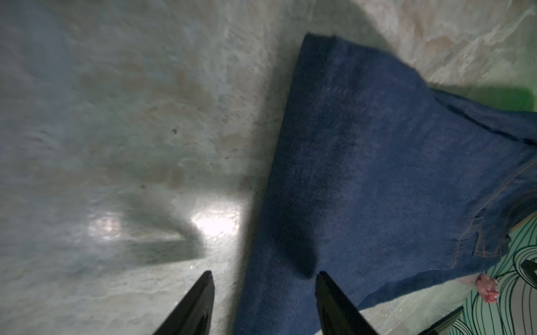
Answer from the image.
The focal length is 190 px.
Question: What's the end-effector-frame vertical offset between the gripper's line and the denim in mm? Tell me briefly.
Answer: 16 millimeters up relative to the gripper axis.

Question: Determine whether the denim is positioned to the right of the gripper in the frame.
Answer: yes

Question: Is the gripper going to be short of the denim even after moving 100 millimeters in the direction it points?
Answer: no

